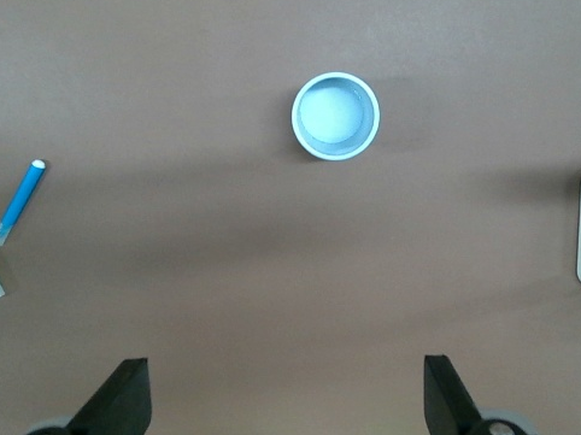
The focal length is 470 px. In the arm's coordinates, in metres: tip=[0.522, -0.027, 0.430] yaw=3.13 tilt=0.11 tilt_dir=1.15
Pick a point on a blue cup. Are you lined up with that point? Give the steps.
Blue cup: at (335, 110)
Going straight down, the gripper lands at: (321, 169)
Error right in the image ≈ 0.018 m
Error up in the image ≈ 0.074 m
Image right, in the arm's axes = (cos(yaw), sin(yaw)) = (cos(3.13), sin(3.13)) = (-1.000, 0.012)
Image up, in the arm's axes = (-sin(yaw), cos(yaw)) = (-0.012, -1.000)
Move = error right * image right + error up * image up = 0.018 * (-1.000, 0.012) + 0.074 * (-0.012, -1.000) = (-0.019, -0.074) m
Goal = tip + move = (0.522, -0.027) + (-0.019, -0.074) = (0.503, -0.101) m
Length of the move = sqrt((-0.019)^2 + (-0.074)^2) = 0.076 m
Lined up (within 0.02 m)? 0.076 >= 0.02, so no
